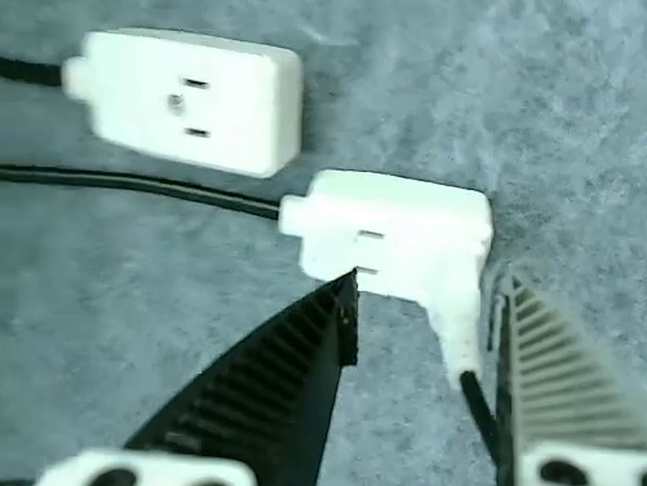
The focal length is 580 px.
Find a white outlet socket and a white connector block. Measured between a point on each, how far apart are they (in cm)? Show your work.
White outlet socket: at (187, 104), depth: about 13.5 cm
White connector block: at (388, 232), depth: about 15.0 cm
Offset across the image: about 5.5 cm
Depth offset = 15.0 - 13.5 = 1.5 cm
Distance = sqrt(offset across the image^2 + depth offset^2) = sqrt(5.5^2 + 1.5^2) = 5.7 cm
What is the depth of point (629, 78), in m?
0.150
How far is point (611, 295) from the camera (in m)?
0.179
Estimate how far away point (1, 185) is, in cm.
17.2
